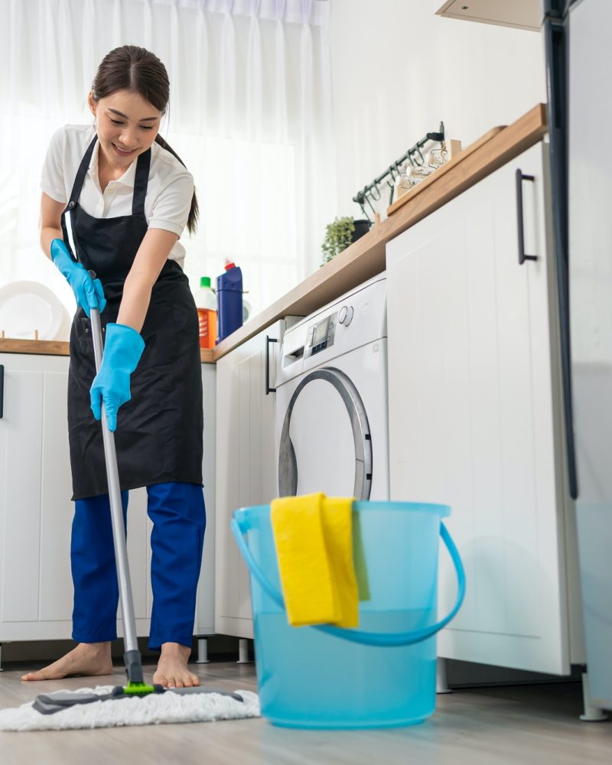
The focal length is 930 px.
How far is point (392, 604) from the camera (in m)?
1.200
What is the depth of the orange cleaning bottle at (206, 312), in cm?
300.4
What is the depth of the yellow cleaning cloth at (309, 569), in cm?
115.8
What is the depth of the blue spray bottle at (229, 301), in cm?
287.1
